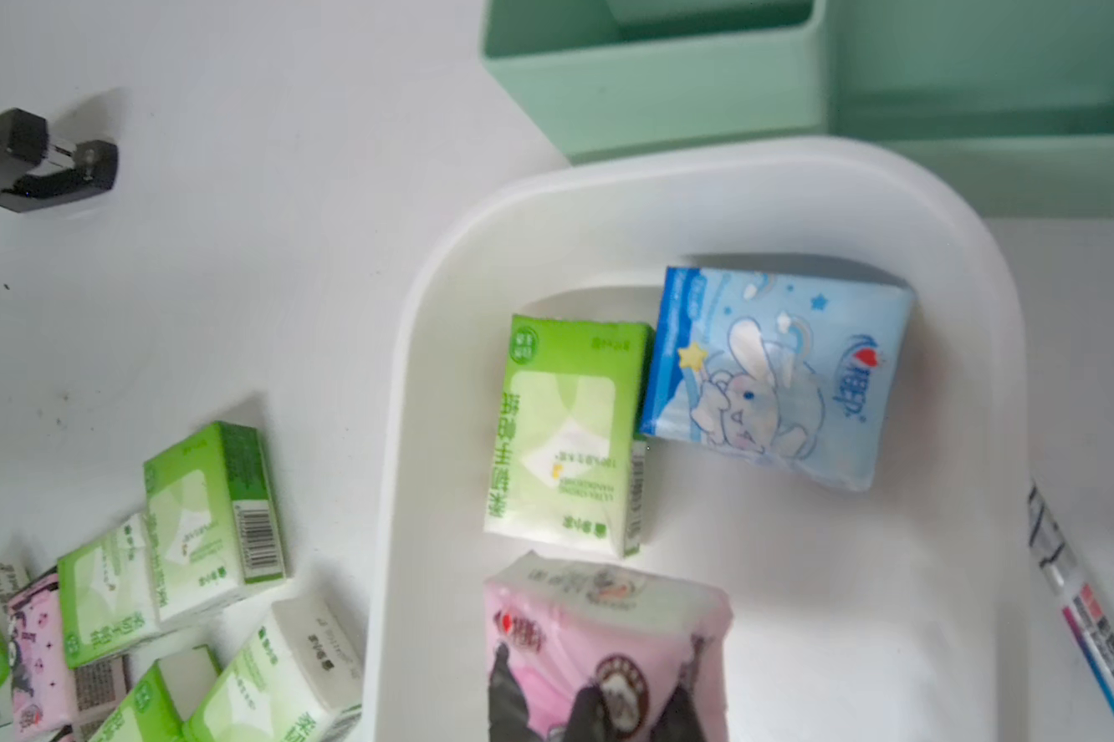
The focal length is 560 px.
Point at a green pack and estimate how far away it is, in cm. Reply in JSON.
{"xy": [211, 510], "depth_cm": 24.5}
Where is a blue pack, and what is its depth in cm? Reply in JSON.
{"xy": [774, 360], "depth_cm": 16.4}
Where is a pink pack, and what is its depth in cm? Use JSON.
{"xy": [618, 627], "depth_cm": 8.9}
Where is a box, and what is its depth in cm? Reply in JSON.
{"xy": [283, 704], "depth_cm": 21.9}
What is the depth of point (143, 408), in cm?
30.9
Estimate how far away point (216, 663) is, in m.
0.274
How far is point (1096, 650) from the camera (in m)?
0.151
